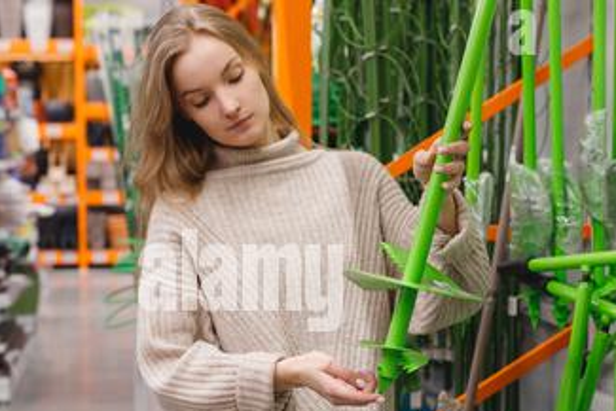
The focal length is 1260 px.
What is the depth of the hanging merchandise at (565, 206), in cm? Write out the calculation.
Endpoints: (548, 158), (568, 254)
True size ≈ 16.2 cm
Size in the image = √((568 - 548)² + (254 - 158)²) = 98 px
Depth = focal length · true size / size in the image = 1260 · 16.2 / 98 = 208.3 cm
